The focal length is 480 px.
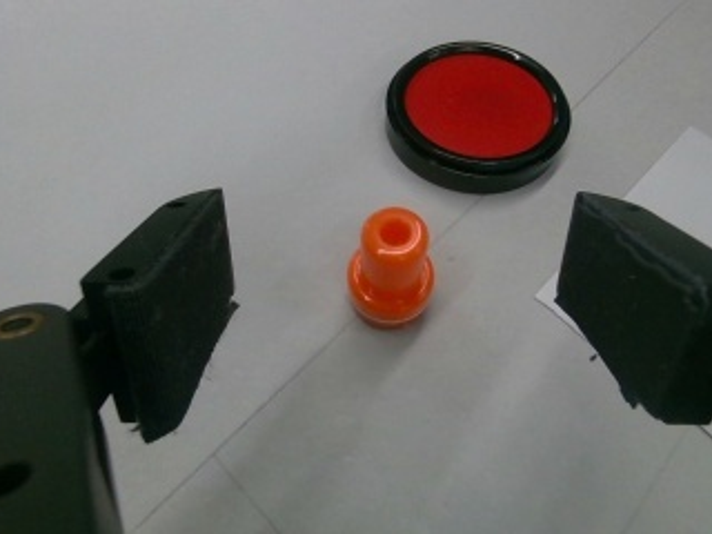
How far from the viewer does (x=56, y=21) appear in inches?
8.71

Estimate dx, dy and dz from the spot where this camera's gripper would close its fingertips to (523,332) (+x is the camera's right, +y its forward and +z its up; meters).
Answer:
(0.045, 0.040, -0.025)

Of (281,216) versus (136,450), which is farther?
(281,216)

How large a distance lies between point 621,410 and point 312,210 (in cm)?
11.5

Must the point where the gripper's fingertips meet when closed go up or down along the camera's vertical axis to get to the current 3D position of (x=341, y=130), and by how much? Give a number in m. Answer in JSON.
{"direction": "up", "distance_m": 0.049}

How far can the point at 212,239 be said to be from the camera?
99mm

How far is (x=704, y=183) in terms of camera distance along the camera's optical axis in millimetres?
175

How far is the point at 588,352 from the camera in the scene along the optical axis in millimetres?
145

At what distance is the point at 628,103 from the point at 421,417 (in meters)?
0.15

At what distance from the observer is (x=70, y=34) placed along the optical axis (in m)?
0.22

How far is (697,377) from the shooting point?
74 millimetres

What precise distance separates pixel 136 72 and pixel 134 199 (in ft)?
0.22

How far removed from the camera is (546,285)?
155mm

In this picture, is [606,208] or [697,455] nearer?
[606,208]

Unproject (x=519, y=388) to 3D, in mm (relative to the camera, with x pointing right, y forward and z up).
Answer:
(48, 140, -35)

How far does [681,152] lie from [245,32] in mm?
188

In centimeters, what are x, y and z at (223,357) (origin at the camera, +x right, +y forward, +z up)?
(-3.9, 14.5, -2.7)

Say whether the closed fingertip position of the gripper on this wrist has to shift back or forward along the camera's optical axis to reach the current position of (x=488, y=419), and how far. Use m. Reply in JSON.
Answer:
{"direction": "forward", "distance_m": 0.028}

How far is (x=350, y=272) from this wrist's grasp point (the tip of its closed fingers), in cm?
3.8

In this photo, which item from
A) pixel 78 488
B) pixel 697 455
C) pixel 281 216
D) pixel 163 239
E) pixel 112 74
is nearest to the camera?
pixel 78 488

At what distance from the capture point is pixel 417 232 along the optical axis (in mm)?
124

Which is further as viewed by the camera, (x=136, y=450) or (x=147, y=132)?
(x=147, y=132)

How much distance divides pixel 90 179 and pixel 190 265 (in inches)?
4.54

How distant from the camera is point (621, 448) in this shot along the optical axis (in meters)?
0.13

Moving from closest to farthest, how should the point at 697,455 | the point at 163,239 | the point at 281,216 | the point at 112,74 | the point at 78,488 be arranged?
the point at 78,488 < the point at 163,239 < the point at 697,455 < the point at 281,216 < the point at 112,74

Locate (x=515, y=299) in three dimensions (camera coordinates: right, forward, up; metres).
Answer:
(0.051, 0.153, -0.010)

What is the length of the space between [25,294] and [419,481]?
134mm
